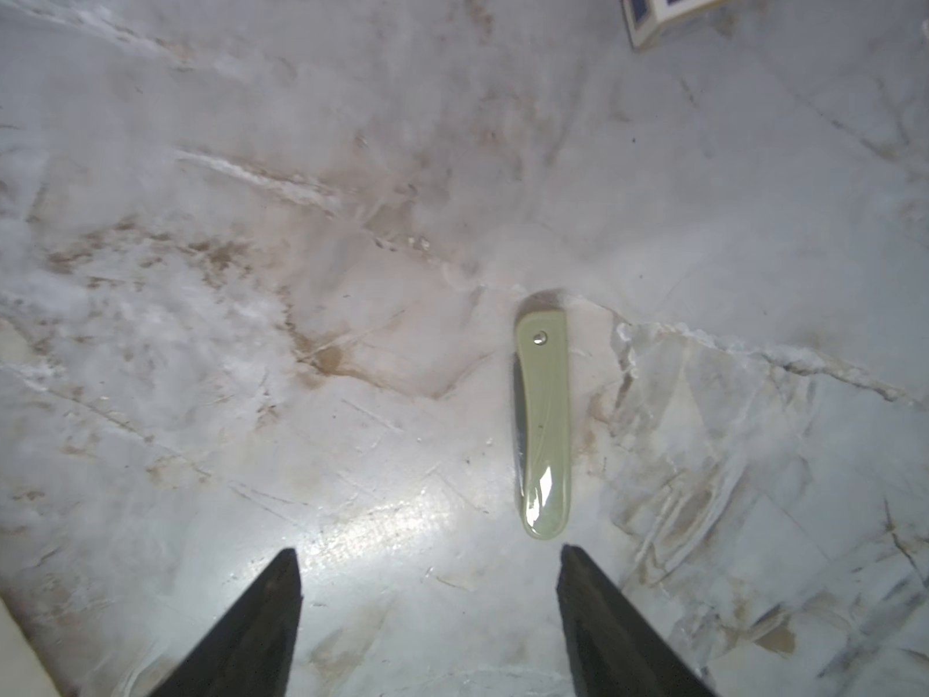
the lone green knife at (542, 416) side-to-side offset - right: 46 millimetres
